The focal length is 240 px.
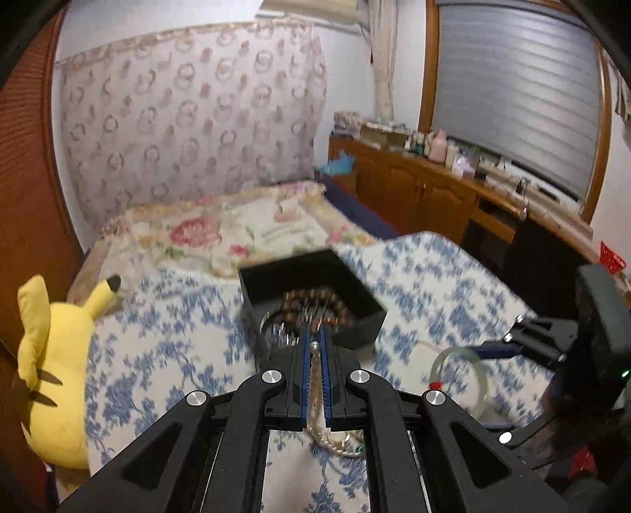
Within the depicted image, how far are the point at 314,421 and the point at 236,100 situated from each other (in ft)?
6.842

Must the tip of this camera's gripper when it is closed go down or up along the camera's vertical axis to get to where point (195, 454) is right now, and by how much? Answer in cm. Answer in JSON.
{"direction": "down", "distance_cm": 1.7}

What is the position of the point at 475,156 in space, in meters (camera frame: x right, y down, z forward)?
(1.101, -0.775, 1.275)

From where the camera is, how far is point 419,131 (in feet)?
5.459

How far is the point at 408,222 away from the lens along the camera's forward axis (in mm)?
1604

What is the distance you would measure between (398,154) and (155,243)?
1577 mm

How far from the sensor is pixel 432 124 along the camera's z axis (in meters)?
1.589

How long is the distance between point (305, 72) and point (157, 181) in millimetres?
1548

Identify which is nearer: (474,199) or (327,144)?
(474,199)

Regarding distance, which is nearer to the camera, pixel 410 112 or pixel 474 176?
pixel 474 176

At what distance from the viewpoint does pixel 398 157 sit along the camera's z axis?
150.9cm

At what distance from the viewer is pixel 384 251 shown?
1.386 ft

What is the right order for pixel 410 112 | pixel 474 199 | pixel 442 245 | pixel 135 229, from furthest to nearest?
pixel 410 112, pixel 474 199, pixel 135 229, pixel 442 245

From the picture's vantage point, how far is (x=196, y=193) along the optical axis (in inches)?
71.30

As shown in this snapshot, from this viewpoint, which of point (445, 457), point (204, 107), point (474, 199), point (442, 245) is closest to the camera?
point (445, 457)

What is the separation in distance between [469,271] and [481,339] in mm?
166

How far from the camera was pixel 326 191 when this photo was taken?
1.394 meters

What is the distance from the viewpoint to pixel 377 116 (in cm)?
185.5

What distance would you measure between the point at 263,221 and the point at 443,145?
1.340m

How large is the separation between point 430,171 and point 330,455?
5.119ft

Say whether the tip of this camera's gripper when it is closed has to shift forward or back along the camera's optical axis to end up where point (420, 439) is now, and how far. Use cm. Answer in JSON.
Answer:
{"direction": "back", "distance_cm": 7.3}

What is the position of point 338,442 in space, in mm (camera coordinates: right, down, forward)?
(21, 159, 181)

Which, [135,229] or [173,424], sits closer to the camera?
[173,424]

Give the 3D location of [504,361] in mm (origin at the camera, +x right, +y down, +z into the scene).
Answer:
(261, 128, 241)

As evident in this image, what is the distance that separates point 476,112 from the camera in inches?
47.37

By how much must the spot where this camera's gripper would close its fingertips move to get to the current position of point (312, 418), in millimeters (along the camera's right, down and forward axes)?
(-2, 107, 68)

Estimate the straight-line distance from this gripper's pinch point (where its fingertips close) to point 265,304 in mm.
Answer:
193
